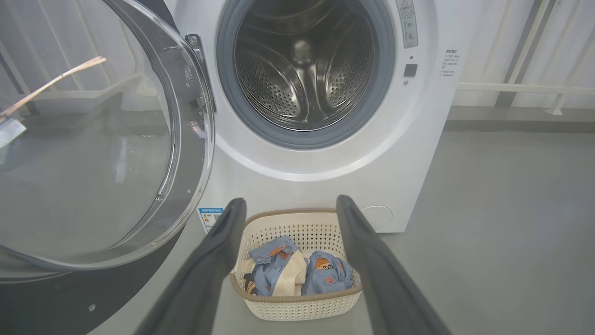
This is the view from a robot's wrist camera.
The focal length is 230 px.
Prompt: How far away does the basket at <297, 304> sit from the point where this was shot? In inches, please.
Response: 16.4 inches

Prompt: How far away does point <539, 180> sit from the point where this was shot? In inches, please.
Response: 34.8 inches

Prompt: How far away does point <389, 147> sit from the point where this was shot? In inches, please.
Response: 20.0 inches

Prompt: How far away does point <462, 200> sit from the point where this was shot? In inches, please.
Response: 31.6 inches

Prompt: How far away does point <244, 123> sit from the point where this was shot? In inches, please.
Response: 19.4 inches

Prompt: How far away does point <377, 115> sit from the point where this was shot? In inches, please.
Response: 19.2 inches

